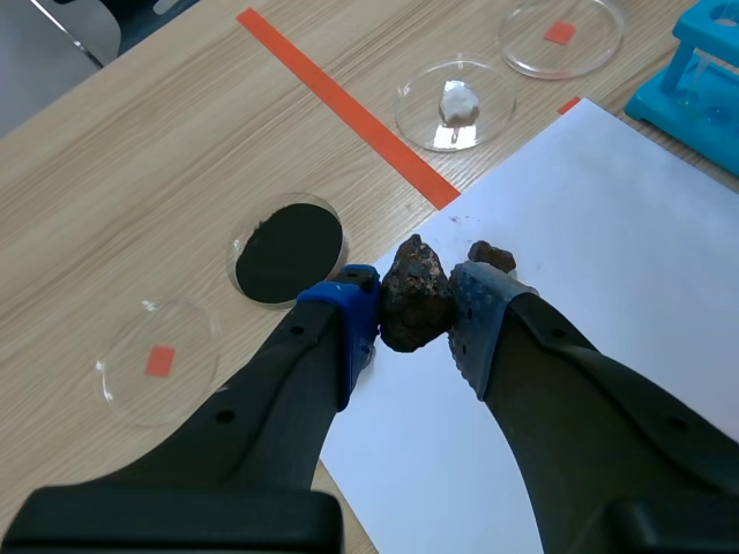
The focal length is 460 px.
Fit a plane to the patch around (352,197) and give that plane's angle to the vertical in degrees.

approximately 90°

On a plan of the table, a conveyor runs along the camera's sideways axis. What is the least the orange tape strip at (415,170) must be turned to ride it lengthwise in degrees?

approximately 54°

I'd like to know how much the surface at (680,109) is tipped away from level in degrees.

approximately 3°

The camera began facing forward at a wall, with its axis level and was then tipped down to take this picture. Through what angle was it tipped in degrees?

approximately 62°

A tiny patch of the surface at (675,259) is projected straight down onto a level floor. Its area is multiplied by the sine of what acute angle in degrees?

approximately 90°

